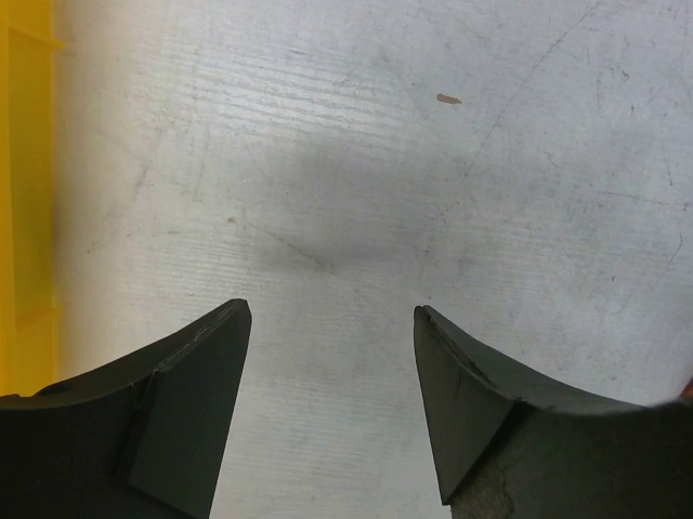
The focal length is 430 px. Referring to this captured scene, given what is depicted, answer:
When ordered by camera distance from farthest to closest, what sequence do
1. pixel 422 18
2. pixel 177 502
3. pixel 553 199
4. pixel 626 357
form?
pixel 626 357 → pixel 553 199 → pixel 422 18 → pixel 177 502

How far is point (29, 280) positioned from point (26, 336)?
26 mm

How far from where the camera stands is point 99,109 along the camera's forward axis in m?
0.200

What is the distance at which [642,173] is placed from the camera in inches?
8.83

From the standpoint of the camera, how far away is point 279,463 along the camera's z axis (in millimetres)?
259

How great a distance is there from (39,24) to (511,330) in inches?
10.82

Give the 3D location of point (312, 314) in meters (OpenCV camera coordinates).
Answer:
(-0.017, 0.027, 0.234)

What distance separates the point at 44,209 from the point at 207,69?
10.3 cm

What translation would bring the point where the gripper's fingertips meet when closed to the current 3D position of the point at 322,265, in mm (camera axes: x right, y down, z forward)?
(-7, -17, 78)

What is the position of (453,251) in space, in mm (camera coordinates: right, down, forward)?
(59, -7, 230)

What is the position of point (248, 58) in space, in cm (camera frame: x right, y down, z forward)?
(-4.5, -9.6, 19.8)

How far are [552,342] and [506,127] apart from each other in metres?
0.127

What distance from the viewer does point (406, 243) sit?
0.227 meters

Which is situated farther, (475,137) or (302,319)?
(302,319)

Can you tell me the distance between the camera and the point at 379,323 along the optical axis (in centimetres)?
23.8

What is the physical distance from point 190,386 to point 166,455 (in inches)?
0.62

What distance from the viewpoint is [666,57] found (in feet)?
0.687

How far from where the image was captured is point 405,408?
25.4cm

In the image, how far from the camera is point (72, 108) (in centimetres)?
19.9

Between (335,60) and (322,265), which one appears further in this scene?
(322,265)

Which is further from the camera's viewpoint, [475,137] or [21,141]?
[475,137]

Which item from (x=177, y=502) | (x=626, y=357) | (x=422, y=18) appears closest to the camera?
(x=177, y=502)

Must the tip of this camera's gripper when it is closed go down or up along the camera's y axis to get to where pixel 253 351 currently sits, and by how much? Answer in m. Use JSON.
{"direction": "down", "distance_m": 0.032}

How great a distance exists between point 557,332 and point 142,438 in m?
0.235

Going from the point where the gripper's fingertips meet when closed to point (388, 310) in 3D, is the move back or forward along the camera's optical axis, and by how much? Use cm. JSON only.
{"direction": "forward", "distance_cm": 8.7}

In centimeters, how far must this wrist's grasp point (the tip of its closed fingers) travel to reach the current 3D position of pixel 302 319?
8.8

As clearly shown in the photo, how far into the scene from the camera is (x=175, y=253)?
221 mm
